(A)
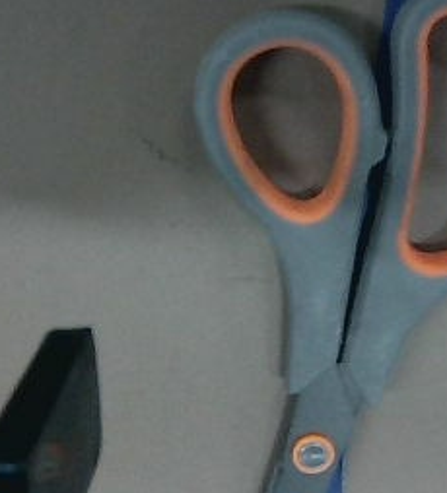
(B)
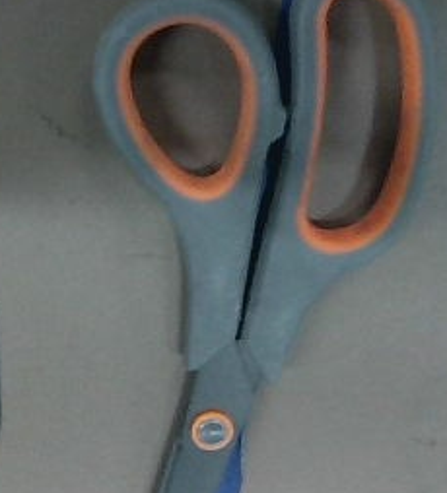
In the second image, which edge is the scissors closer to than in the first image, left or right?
Left

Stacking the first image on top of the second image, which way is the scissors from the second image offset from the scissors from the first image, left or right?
Left

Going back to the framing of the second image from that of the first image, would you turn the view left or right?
Right

